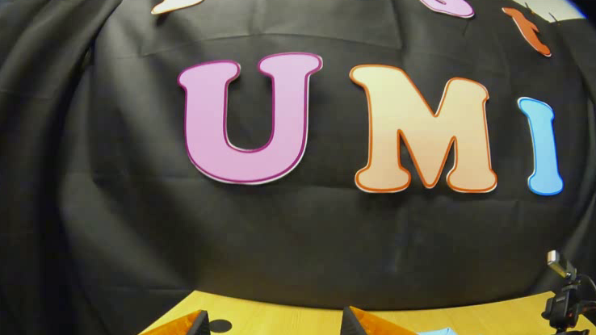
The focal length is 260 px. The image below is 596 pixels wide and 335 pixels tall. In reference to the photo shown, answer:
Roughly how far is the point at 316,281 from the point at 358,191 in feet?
0.762

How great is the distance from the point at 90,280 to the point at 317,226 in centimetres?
65.9

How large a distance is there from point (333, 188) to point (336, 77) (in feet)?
0.830

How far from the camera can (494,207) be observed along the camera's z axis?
0.441 meters

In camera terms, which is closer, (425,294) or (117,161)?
(425,294)

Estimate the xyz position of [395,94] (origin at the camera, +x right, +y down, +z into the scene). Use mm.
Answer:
(196, -172, 481)

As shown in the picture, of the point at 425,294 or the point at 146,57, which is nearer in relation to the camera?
the point at 425,294

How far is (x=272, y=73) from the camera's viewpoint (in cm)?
48.5

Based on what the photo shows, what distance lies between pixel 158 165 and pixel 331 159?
36.9 cm

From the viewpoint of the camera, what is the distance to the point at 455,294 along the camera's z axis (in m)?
0.451

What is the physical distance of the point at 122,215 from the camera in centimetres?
51.3

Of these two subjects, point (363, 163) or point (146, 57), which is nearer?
point (363, 163)

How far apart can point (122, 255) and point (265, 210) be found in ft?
1.308

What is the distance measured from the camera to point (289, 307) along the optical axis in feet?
1.614

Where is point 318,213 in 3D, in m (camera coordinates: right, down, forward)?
(0.040, 0.099, 0.485)

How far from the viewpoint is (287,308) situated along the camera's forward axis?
19.21 inches

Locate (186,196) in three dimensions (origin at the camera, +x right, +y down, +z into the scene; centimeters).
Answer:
(-23.5, 6.5, 50.7)

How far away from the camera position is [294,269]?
0.497m

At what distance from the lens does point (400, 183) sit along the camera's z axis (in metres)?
0.468

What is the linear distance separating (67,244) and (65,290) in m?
0.177

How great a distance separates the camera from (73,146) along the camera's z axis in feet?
1.715
